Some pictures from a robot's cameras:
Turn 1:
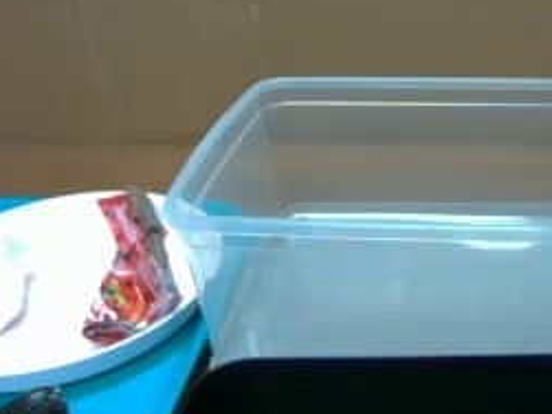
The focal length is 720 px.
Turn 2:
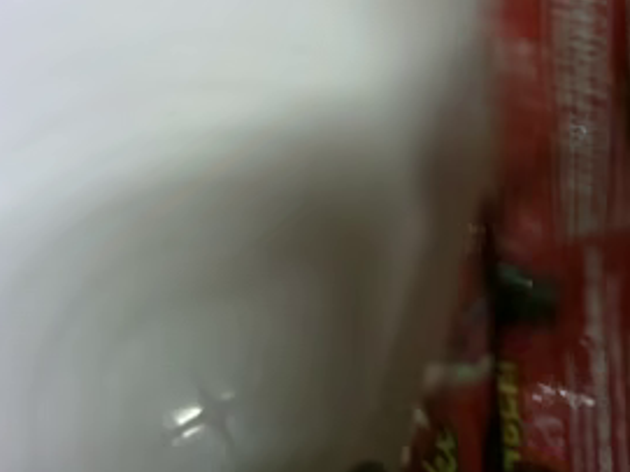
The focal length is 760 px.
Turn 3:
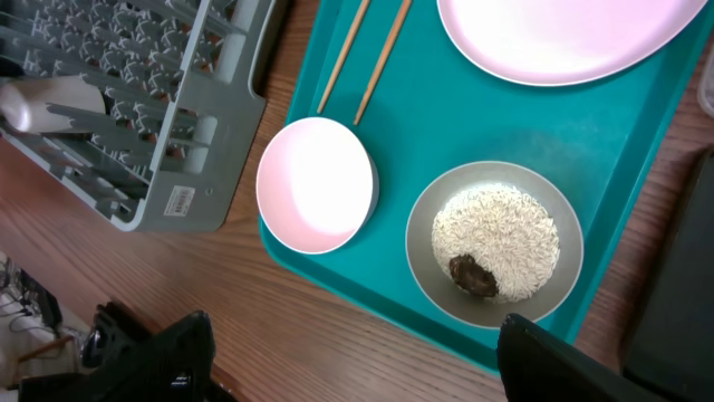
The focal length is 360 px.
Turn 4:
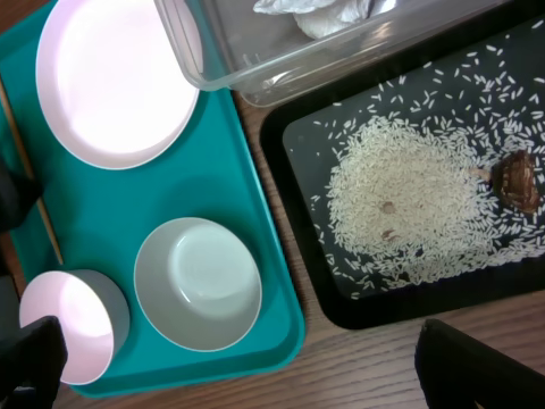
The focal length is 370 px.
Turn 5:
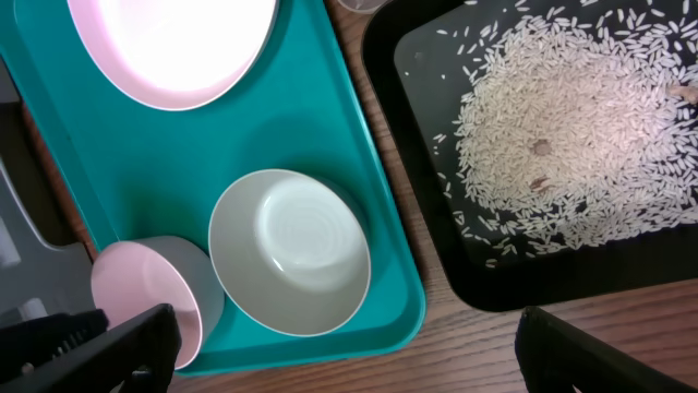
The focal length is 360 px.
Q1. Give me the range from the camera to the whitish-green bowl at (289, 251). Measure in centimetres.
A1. ~28.9 centimetres

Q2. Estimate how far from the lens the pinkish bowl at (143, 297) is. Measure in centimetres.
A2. ~34.8 centimetres

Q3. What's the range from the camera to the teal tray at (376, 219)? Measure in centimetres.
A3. ~26.0 centimetres

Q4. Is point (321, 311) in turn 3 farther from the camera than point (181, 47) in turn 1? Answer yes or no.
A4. No

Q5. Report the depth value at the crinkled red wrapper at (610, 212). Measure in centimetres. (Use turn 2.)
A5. ~8.1 centimetres

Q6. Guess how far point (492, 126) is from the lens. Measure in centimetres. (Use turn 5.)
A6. ~21.9 centimetres

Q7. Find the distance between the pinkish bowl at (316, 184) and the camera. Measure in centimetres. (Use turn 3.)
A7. ~35.8 centimetres

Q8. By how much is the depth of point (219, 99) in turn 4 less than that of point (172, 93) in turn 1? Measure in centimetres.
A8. 31.7 centimetres

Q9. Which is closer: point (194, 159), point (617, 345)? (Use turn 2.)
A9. Point (617, 345)

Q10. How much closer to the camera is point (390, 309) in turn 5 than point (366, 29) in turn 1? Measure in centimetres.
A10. 31.1 centimetres

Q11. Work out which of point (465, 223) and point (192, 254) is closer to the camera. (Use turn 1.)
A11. Point (465, 223)

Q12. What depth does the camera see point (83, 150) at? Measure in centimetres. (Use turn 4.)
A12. ~35.7 centimetres

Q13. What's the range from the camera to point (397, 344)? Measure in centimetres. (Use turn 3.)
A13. ~33.6 centimetres

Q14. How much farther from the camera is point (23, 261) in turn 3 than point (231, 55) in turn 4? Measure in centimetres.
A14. 29.2 centimetres

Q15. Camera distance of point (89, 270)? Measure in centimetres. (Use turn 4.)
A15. ~38.5 centimetres

